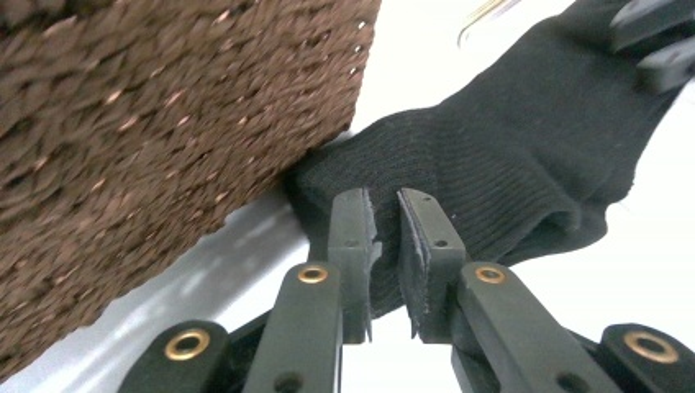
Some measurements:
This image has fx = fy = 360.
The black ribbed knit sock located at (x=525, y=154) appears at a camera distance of 16 centimetres.
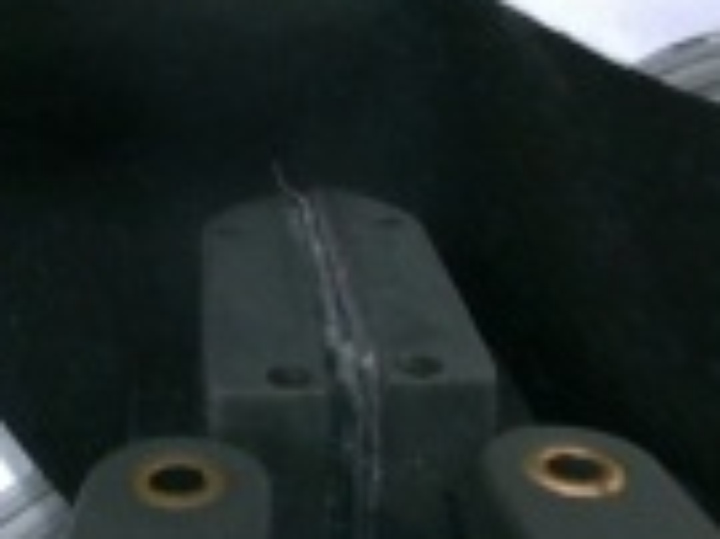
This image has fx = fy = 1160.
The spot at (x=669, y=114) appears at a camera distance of 10 centimetres.
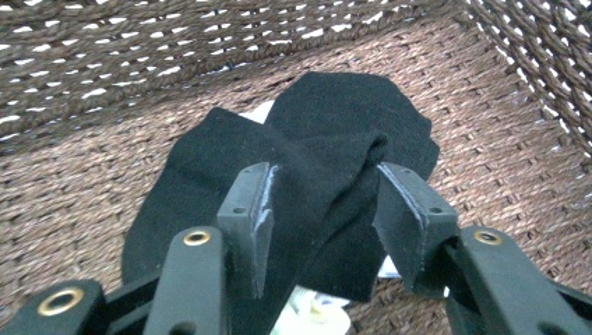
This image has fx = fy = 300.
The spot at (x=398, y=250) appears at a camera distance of 8 centimetres.
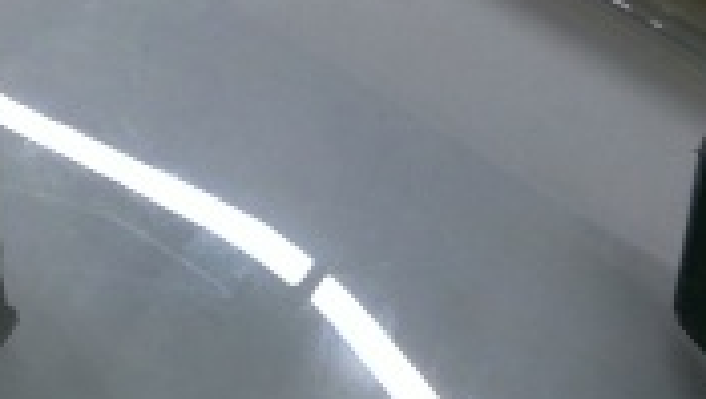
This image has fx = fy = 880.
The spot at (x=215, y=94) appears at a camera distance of 12 centimetres.
